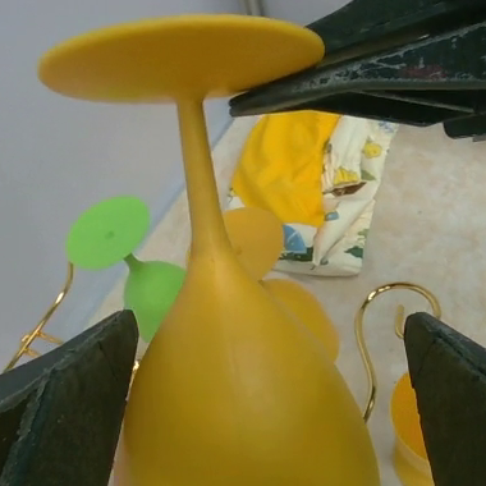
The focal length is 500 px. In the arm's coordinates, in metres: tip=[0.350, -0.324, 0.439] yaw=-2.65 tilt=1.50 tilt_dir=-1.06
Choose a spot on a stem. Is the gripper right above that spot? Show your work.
Stem: at (209, 235)
Where the gripper would land: (271, 325)
Error right in the picture ≈ -0.010 m
Error up in the picture ≈ 0.012 m
Picture right, in the arm's axes = (cos(yaw), sin(yaw)) = (cos(-2.65), sin(-2.65)) = (-0.882, -0.472)
Picture up, in the arm's axes = (-sin(yaw), cos(yaw)) = (0.472, -0.882)
Move = error right * picture right + error up * picture up = -0.010 * (-0.882, -0.472) + 0.012 * (0.472, -0.882) = (0.014, -0.006) m
Goal = tip + move = (0.350, -0.324) + (0.014, -0.006) = (0.364, -0.330) m
Distance to move = sqrt(0.014^2 + (-0.006)^2) = 0.015 m
Lined up (within 0.02 m)? 0.015 < 0.02, so yes
